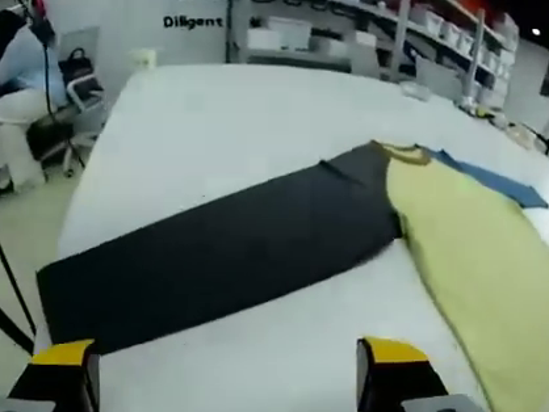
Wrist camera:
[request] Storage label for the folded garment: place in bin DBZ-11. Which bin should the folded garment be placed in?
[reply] Bin DBZ-11
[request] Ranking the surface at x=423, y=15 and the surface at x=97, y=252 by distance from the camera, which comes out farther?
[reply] the surface at x=423, y=15
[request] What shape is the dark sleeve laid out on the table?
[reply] It is a long, roughly rectangular strip.
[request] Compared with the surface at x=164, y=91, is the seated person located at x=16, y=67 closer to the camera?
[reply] no
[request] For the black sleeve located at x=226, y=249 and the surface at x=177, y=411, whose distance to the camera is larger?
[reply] the black sleeve located at x=226, y=249
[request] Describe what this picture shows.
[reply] A long-sleeved shirt with a yellow body, one black sleeve and one blue sleeve lies on a white table in a workroom, with shelves behind it and a seated person at the left.
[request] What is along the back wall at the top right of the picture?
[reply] Shelves holding bins
